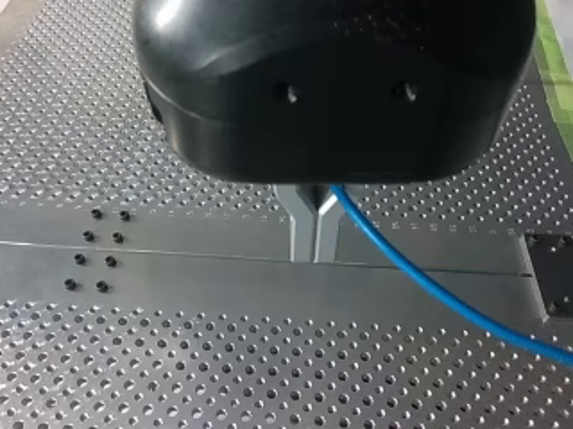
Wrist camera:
What is the true 3D distance from the spot at pixel (x=561, y=140) to the spot at pixel (x=453, y=238)?

Approximately 9.0 in.

Tell me the distance between the camera and the spot at pixel (x=2, y=63).

Approximately 29.7 in.

Roughly how much farther back than the spot at pixel (x=240, y=394) is the spot at pixel (x=453, y=238)?

Approximately 4.8 in.

Give me the depth of the spot at pixel (x=29, y=333).

Approximately 19.0 in.

Straight-line distance, the spot at pixel (x=240, y=394) to the spot at pixel (x=2, y=63)?

Approximately 23.3 in.

Estimate the camera's range to the spot at pixel (x=561, y=140).

Approximately 27.0 in.

How far is the spot at pixel (x=0, y=254) from me, looking through this camera?

Approximately 21.3 in.

Could you estimate how far the spot at pixel (x=212, y=367) is from the camera?

Approximately 18.4 in.

